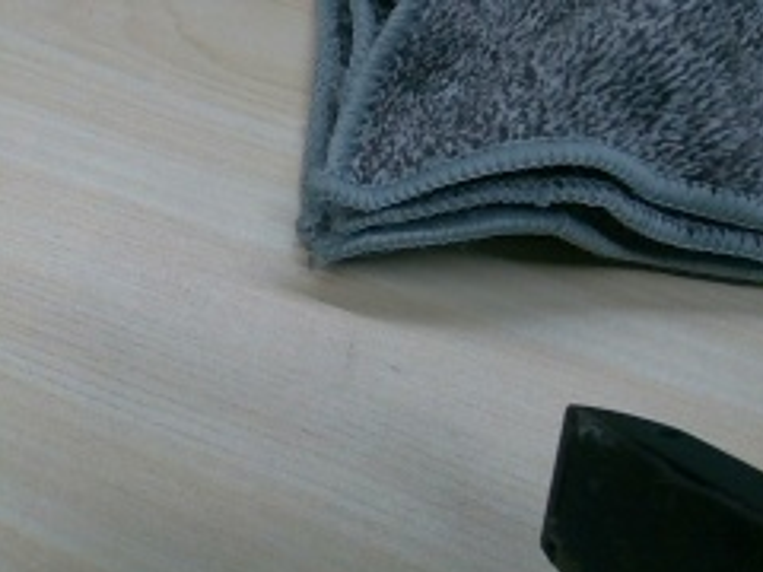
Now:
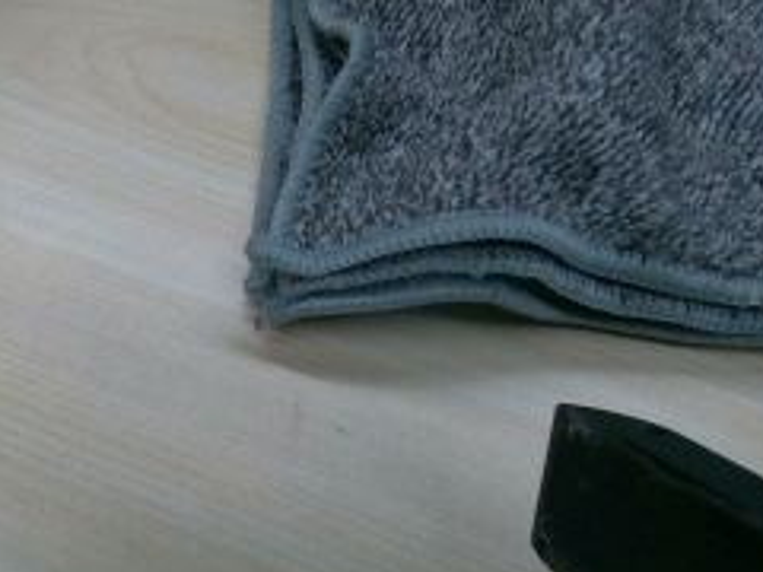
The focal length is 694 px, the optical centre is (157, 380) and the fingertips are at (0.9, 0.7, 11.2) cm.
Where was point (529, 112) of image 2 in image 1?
[597, 39]
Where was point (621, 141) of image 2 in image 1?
[693, 67]
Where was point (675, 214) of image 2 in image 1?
[748, 142]
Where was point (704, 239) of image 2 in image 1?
out of view
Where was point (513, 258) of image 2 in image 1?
[580, 187]
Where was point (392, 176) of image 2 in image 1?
[449, 111]
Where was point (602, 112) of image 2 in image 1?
[673, 38]
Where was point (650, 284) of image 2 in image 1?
[719, 216]
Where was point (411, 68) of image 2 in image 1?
[466, 6]
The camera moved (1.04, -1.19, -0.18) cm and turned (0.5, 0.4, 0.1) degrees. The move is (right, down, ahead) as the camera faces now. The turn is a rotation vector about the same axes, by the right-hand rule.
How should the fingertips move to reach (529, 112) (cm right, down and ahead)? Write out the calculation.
Same point in image 1: (597, 39)
Lens distortion: small
Without the rotation = (597, 39) rotated by (-0.5, -0.4, -0.1) degrees = (588, 47)
Shift in y = 47 - 112 = -65 px
Pixels from centre = 47 - 380 = -333 px
Depth = (focal length * move down - pixels from centre * move ahead) / shift = (694 * (-1.19) - (-333) * (-0.18)) / (-65) = (-825.86 - 59.94) / (-65) = -885.8 / (-65) = 13.6 cm
Right of the camera = (x - centre x) * depth / focal length = (529 - 157) * 13.6 / 694 = 7.3 cm
Down from the camera = (y - centre y) * depth / focal length = (112 - 380) * 13.6 / 694 = -5.3 cm
From the fingertips = (right, down, depth) - fingertips = (7.3, -5.3, 13.6) - (0.9, 0.7, 11.2) = (6.4, -6.0, 2.4) cm
Between the fingers? no
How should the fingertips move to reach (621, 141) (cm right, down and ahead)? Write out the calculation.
Same point in image 1: (693, 67)
Lens distortion: small
Without the rotation = (693, 67) rotated by (-0.5, -0.4, -0.1) degrees = (683, 75)
Shift in y = 75 - 141 = -66 px
Pixels from centre = 75 - 380 = -305 px
Depth = (focal length * move down - pixels from centre * move ahead) / shift = (694 * (-1.19) - (-305) * (-0.18)) / (-66) = (-825.86 - 54.9) / (-66) = -880.76 / (-66) = 13.3 cm
Right of the camera = (x - centre x) * depth / focal length = (621 - 157) * 13.3 / 694 = 8.9 cm
Down from the camera = (y - centre y) * depth / focal length = (141 - 380) * 13.3 / 694 = -4.6 cm
From the fingertips = (right, down, depth) - fingertips = (8.9, -4.6, 13.3) - (0.9, 0.7, 11.2) = (8.0, -5.3, 2.1) cm
Between the fingers? no
